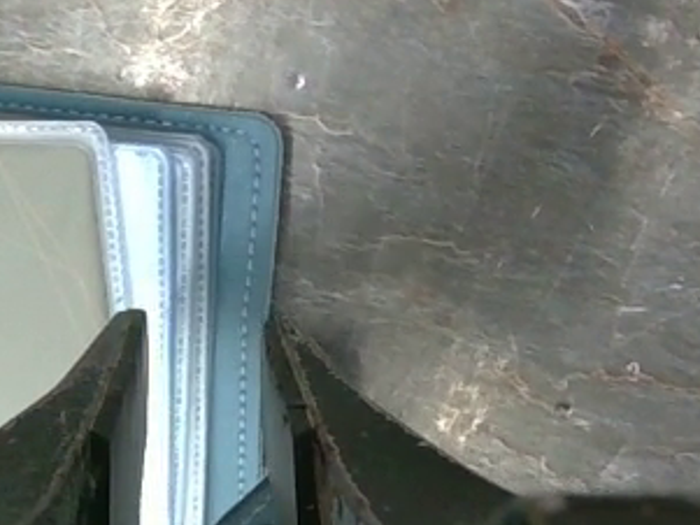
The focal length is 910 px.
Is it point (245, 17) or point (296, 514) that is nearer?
point (296, 514)

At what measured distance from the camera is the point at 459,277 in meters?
0.16

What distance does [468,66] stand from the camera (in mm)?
145

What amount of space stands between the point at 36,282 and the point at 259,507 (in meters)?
0.06

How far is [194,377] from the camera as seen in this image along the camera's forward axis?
16.6 centimetres

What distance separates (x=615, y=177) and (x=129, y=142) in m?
0.08

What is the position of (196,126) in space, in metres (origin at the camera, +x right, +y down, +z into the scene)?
(-0.026, -0.023, 0.154)

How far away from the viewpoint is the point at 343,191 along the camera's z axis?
6.16 inches

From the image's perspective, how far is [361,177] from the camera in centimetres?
15.5

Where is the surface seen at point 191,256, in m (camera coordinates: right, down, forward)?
(-0.028, -0.001, 0.157)

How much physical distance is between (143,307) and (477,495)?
0.09 m

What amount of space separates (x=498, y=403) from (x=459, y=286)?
2.3cm

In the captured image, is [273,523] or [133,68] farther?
[273,523]

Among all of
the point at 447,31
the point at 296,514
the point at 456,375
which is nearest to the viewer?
the point at 296,514

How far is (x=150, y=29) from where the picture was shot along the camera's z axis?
0.498 ft

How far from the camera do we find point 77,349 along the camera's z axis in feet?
0.54

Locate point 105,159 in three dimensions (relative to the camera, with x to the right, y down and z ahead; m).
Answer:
(-0.041, -0.017, 0.149)

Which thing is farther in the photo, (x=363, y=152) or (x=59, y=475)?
(x=363, y=152)

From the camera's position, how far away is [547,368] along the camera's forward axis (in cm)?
16.2

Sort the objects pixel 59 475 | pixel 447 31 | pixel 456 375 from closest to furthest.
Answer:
1. pixel 59 475
2. pixel 447 31
3. pixel 456 375

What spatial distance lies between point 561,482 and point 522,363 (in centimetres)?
2.4

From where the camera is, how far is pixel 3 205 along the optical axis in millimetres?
154

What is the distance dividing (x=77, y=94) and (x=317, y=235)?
0.162ft
